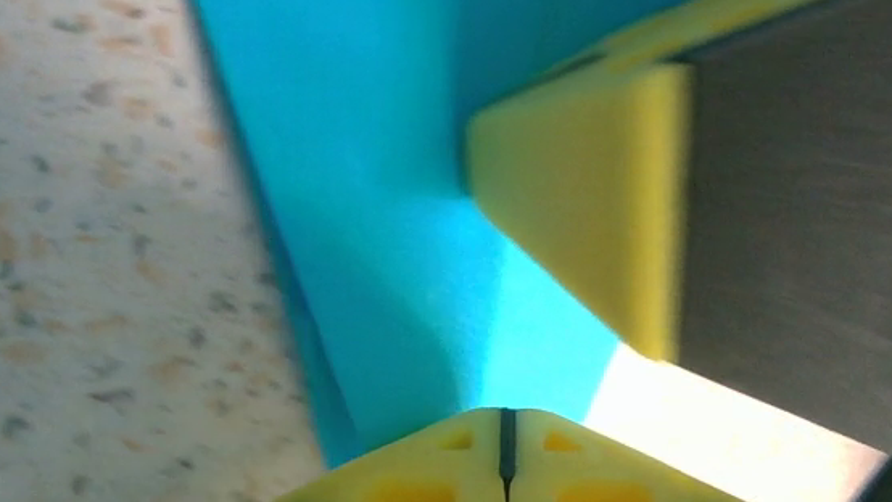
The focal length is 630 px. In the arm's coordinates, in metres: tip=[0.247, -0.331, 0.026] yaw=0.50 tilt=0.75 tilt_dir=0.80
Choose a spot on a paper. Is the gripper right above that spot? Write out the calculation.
Paper: at (404, 68)
Where the gripper would land: (449, 399)
Error right in the image ≈ -0.007 m
Error up in the image ≈ 0.054 m
Image right, in the arm's axes = (cos(yaw), sin(yaw)) = (cos(0.50), sin(0.50)) = (0.878, 0.479)
Image up, in the arm's axes = (-sin(yaw), cos(yaw)) = (-0.479, 0.878)
Move = error right × image right + error up × image up = -0.007 × (0.878, 0.479) + 0.054 × (-0.479, 0.878) = (-0.032, 0.044) m
New position = tip + move = (0.247, -0.331) + (-0.032, 0.044) = (0.215, -0.287) m
Distance to move = √((-0.032)² + 0.044²) = 0.054 m
Lined up (within 0.02 m)? 0.054 ≥ 0.02, so no
